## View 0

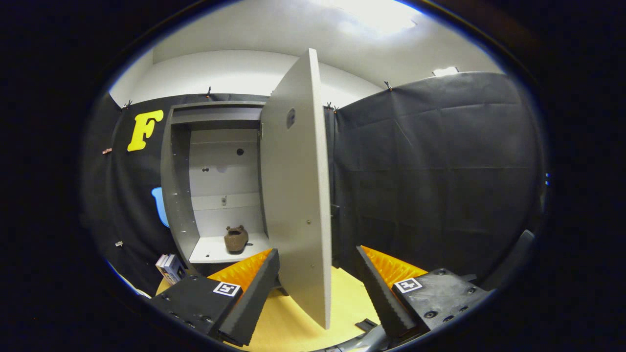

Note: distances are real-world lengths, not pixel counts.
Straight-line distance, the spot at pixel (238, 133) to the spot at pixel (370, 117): 817 millimeters.
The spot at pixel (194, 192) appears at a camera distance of 586 millimeters.
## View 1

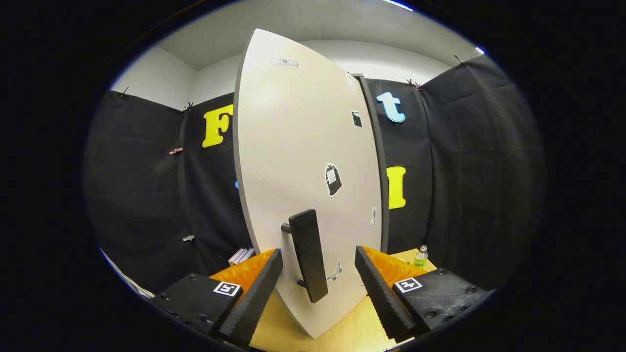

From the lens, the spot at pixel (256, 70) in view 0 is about 897 millimeters away.
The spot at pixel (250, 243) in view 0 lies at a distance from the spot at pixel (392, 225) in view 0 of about 787 millimeters.
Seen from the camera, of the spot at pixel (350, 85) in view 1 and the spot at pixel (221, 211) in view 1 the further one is the spot at pixel (221, 211) in view 1.
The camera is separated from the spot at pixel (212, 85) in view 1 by 774 millimeters.
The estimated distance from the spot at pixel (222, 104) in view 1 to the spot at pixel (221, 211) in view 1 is 742 millimeters.
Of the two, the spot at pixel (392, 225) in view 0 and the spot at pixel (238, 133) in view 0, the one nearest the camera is the spot at pixel (238, 133) in view 0.
